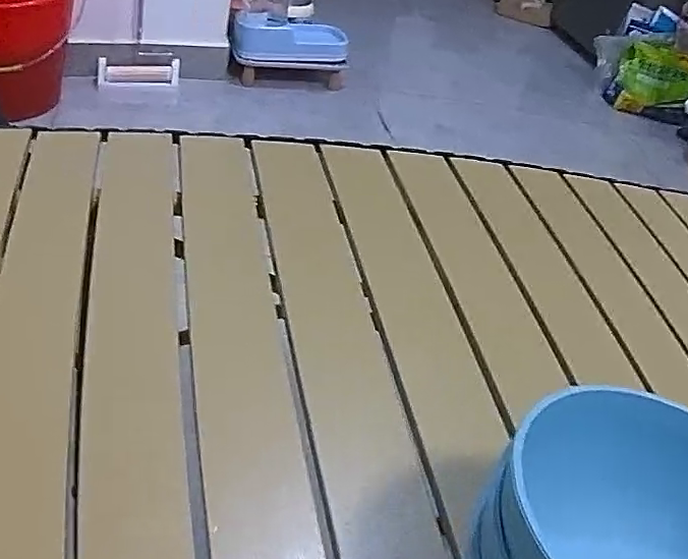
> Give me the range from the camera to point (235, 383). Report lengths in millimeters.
404
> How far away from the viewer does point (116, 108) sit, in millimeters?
1698
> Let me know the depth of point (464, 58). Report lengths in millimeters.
2418
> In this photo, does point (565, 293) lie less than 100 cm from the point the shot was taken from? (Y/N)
Y
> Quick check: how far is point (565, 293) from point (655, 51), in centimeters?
209
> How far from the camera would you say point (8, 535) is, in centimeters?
30
